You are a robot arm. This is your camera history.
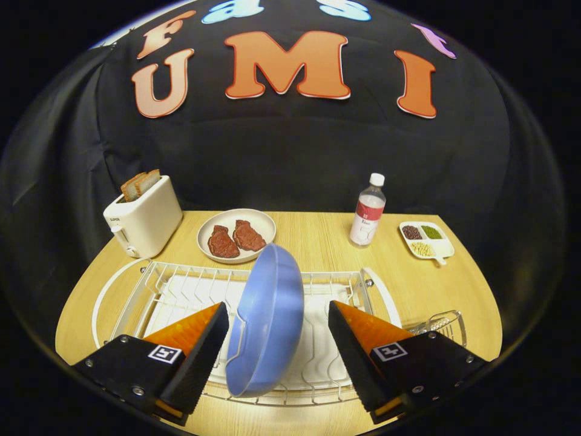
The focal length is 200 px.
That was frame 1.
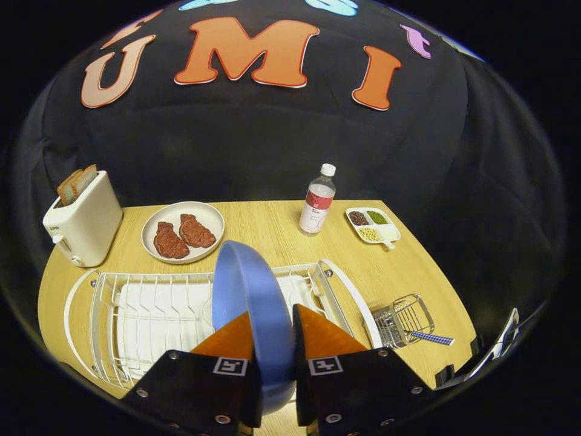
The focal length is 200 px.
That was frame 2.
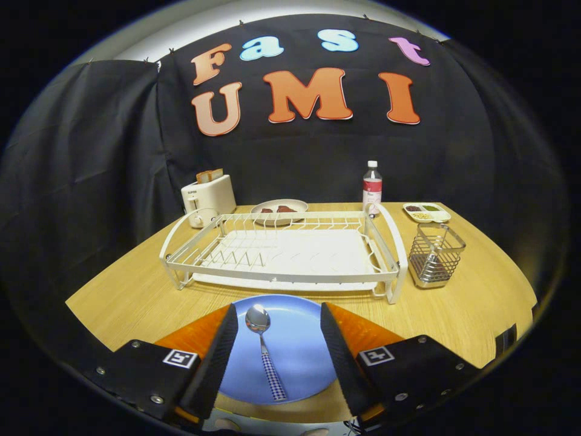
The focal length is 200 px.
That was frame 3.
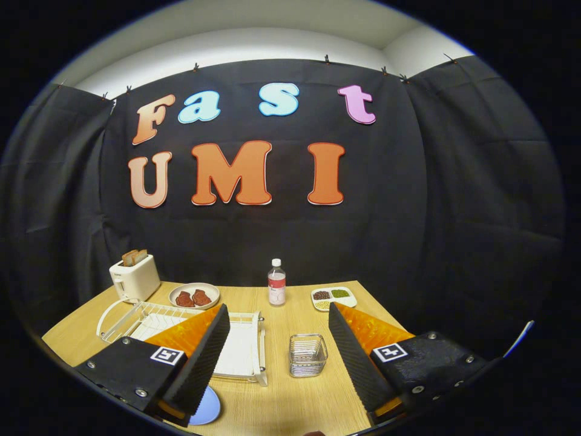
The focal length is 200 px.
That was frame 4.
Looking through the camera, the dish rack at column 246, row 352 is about 368 mm away.
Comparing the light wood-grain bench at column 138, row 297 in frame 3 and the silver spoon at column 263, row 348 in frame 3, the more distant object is the light wood-grain bench.
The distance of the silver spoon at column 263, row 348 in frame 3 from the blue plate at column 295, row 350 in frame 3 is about 42 mm.
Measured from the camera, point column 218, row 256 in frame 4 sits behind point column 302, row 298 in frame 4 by 163 mm.
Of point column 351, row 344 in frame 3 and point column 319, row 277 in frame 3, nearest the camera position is point column 351, row 344 in frame 3.
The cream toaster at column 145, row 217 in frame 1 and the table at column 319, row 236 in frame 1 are 426 mm apart.
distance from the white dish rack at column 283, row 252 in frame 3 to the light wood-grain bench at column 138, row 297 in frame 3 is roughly 366 mm
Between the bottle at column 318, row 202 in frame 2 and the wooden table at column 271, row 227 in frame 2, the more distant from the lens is the wooden table.
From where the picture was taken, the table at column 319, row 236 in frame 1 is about 494 mm away.
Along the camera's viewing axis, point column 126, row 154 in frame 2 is 422 mm out.
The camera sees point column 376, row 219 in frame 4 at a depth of 816 mm.
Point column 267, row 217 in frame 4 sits 807 mm from the camera.
